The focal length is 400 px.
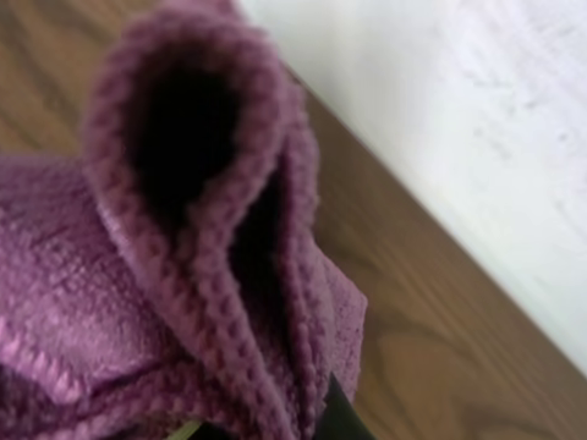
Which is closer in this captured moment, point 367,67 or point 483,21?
point 483,21

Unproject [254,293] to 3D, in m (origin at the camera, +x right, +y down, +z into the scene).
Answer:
(-0.007, 0.014, 0.075)

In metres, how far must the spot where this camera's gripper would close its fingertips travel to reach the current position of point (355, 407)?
0.176

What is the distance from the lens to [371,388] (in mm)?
253

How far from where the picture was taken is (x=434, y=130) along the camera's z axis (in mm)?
280

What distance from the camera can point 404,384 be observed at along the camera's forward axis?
0.266 meters

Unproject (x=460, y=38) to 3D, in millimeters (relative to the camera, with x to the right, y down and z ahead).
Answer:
(97, -105, 232)

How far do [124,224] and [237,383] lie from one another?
30mm

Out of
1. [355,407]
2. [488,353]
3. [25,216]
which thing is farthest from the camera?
[488,353]

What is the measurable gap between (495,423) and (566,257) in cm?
13.6

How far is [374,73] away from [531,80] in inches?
3.64

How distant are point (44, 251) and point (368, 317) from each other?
22.5cm

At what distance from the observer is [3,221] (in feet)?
0.205

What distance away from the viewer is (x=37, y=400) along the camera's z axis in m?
0.065

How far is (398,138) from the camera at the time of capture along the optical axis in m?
0.291

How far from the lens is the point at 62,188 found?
69 mm

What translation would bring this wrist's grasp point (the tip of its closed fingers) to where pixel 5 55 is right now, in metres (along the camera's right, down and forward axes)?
(-0.136, -0.114, 0.091)

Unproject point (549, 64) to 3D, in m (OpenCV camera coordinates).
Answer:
(0.140, -0.086, 0.221)

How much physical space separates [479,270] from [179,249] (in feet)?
1.007

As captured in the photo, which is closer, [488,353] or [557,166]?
[557,166]

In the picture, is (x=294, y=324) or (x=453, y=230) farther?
(x=453, y=230)

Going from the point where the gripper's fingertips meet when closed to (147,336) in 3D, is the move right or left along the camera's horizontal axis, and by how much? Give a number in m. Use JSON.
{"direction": "left", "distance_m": 0.021}

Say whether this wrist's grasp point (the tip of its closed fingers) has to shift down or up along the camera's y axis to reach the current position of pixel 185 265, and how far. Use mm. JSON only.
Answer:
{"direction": "up", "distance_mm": 27}

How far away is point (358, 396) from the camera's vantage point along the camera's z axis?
248mm

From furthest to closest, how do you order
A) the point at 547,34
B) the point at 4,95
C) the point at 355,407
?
1. the point at 355,407
2. the point at 547,34
3. the point at 4,95

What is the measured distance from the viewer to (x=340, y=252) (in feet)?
0.851

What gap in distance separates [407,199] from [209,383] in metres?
0.255
